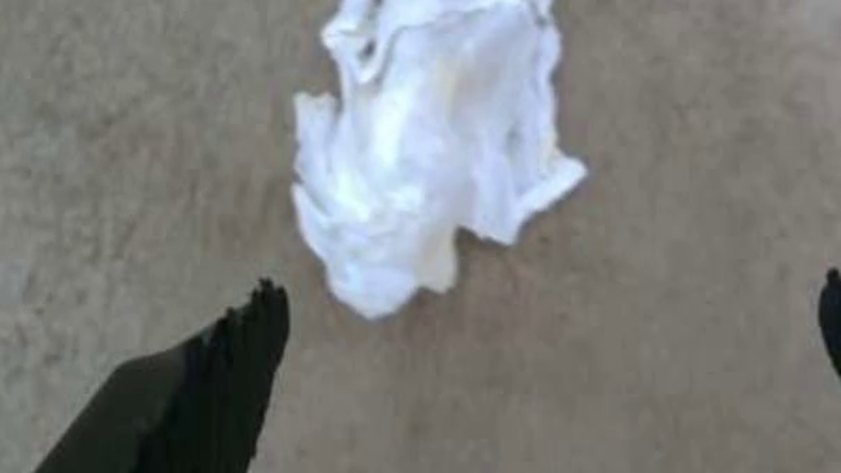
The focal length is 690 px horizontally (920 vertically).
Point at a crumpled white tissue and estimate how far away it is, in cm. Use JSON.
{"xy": [433, 89], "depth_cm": 20.9}
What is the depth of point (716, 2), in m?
0.259
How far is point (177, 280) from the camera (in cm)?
22.5
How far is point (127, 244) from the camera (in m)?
0.225
